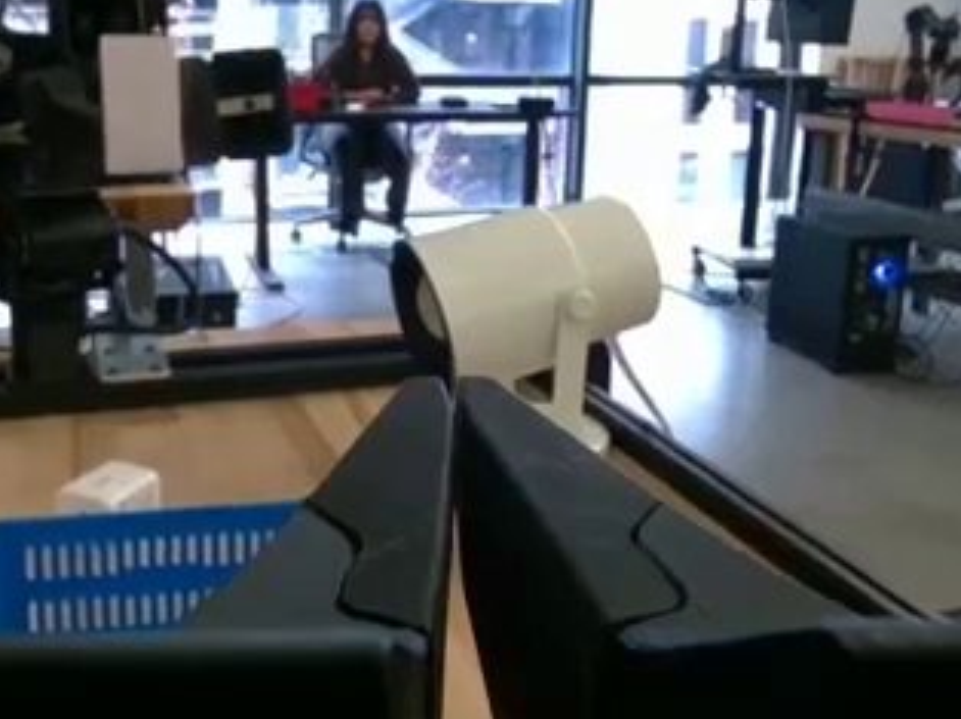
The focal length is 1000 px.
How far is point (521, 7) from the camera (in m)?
4.503
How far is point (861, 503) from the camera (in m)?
2.393
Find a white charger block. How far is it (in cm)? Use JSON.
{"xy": [123, 484], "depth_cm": 54.6}
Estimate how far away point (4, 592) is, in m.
0.427
